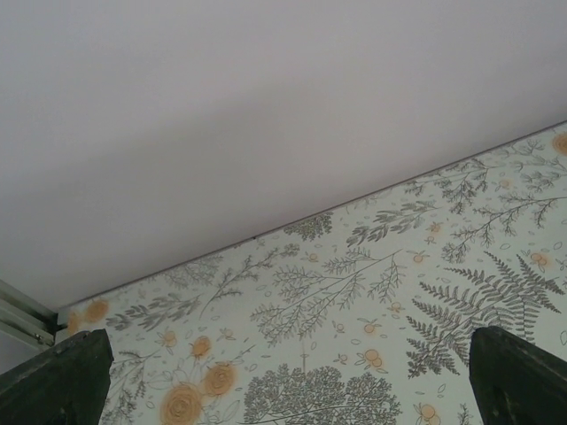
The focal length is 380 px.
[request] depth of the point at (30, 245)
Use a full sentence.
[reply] The z-distance from the camera to the point at (30, 245) is 15.0 in.
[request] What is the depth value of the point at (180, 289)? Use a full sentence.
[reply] The camera sees the point at (180, 289) at a depth of 16.7 in.
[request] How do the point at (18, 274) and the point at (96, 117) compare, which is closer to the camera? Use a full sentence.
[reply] The nearer to the camera, of the point at (18, 274) and the point at (96, 117), is the point at (96, 117).
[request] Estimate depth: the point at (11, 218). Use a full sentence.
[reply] From the lens, the point at (11, 218) is about 14.0 in away.
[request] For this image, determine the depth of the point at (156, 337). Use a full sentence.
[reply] The distance from the camera to the point at (156, 337) is 15.5 in.
